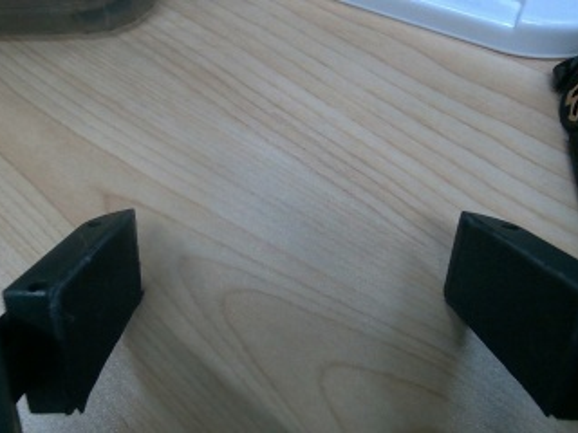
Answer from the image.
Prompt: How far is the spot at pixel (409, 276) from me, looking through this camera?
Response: It's 11 cm away.

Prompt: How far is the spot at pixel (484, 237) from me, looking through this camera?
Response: It's 8 cm away.

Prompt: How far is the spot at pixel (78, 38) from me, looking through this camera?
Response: It's 14 cm away.

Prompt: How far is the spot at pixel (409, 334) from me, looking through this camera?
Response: It's 10 cm away.

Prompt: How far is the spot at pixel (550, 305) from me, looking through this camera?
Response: It's 7 cm away.

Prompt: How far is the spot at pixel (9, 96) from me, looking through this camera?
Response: It's 13 cm away.

